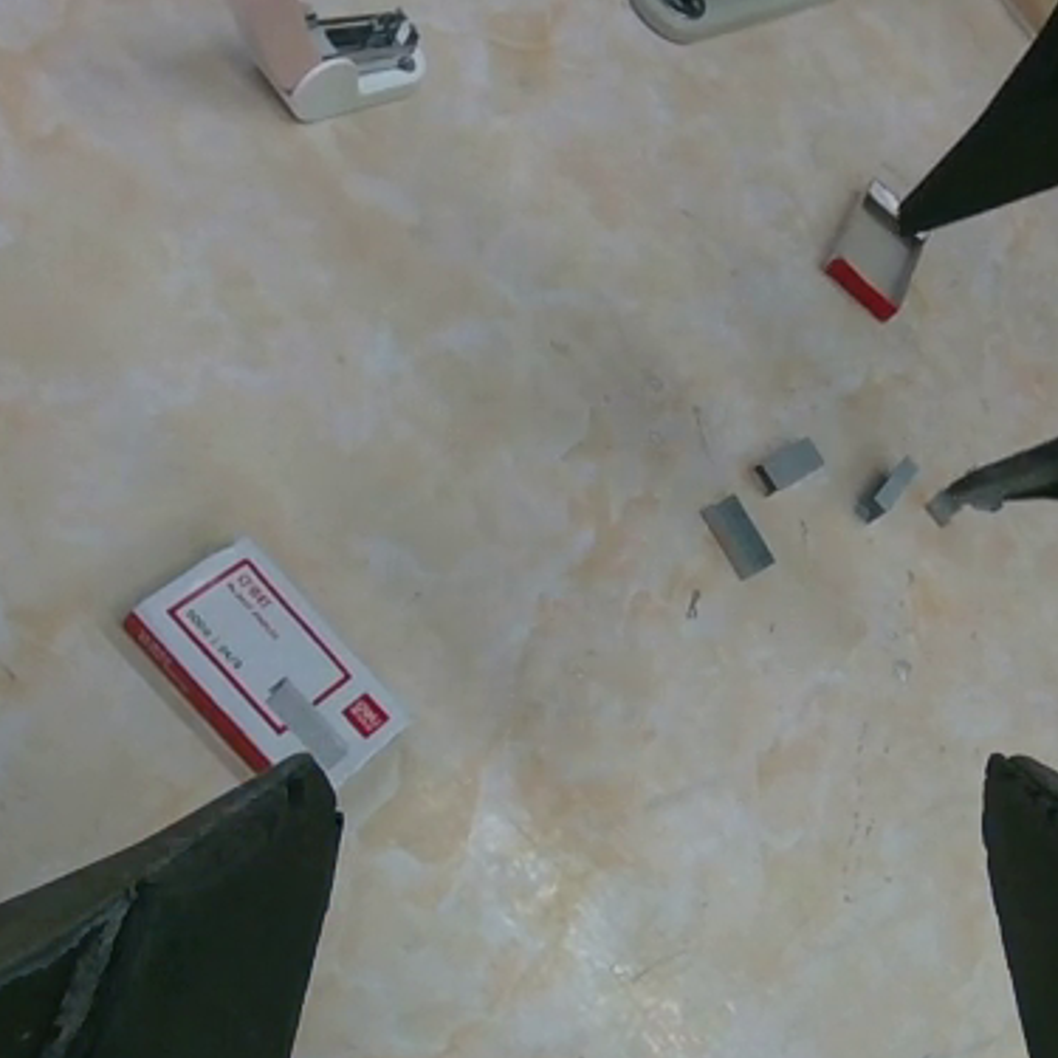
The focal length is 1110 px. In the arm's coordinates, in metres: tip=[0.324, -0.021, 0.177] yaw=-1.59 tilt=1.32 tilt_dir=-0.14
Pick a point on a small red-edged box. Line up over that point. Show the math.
Small red-edged box: pixel (255, 658)
Spot straight below the gripper: (381, 957)
Error right in the image ≈ -0.044 m
Error up in the image ≈ 0.070 m
Image right, in the arm's axes = (cos(yaw), sin(yaw)) = (cos(-1.59), sin(-1.59)) = (-0.019, -1.000)
Image up, in the arm's axes = (-sin(yaw), cos(yaw)) = (1.000, -0.019)
Move = error right * image right + error up * image up = -0.044 * (-0.019, -1.000) + 0.070 * (1.000, -0.019) = (0.071, 0.043) m
New position = tip + move = (0.324, -0.021) + (0.071, 0.043) = (0.395, 0.022) m
Distance to move = sqrt(0.071^2 + 0.043^2) = 0.083 m
Lined up before moving (within 0.02 m)? 0.083 >= 0.02, so no
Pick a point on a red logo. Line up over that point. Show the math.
Red logo: pixel (368, 715)
Spot straight below the gripper: (381, 957)
Error right in the image ≈ -0.013 m
Error up in the image ≈ 0.061 m
Image right, in the arm's axes = (cos(yaw), sin(yaw)) = (cos(-1.59), sin(-1.59)) = (-0.019, -1.000)
Image up, in the arm's axes = (-sin(yaw), cos(yaw)) = (1.000, -0.019)
Move = error right * image right + error up * image up = -0.013 * (-0.019, -1.000) + 0.061 * (1.000, -0.019) = (0.061, 0.012) m
New position = tip + move = (0.324, -0.021) + (0.061, 0.012) = (0.385, -0.009) m
Distance to move = sqrt(0.061^2 + 0.012^2) = 0.062 m
Lined up before moving (within 0.02 m)? 0.062 >= 0.02, so no
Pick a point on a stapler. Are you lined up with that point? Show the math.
Stapler: pixel (331, 66)
Spot straight below the gripper: (381, 957)
Error right in the image ≈ -0.054 m
Error up in the image ≈ 0.272 m
Image right, in the arm's axes = (cos(yaw), sin(yaw)) = (cos(-1.59), sin(-1.59)) = (-0.019, -1.000)
Image up, in the arm's axes = (-sin(yaw), cos(yaw)) = (1.000, -0.019)
Move = error right * image right + error up * image up = -0.054 * (-0.019, -1.000) + 0.272 * (1.000, -0.019) = (0.273, 0.049) m
New position = tip + move = (0.324, -0.021) + (0.273, 0.049) = (0.597, 0.028) m
Distance to move = sqrt(0.273^2 + 0.049^2) = 0.277 m
Lined up (within 0.02 m)? 0.277 >= 0.02, so no
